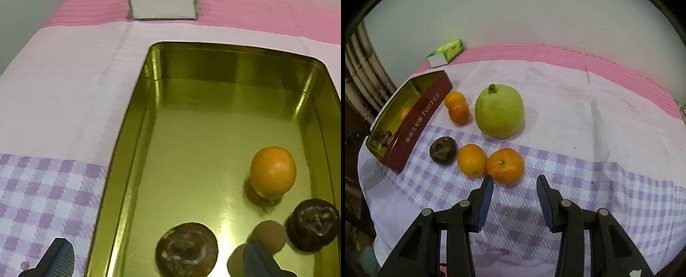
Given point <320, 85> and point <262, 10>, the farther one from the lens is point <262, 10>.
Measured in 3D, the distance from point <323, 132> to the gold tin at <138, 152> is 0.173 m.
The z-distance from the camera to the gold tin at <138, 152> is 0.233 m.
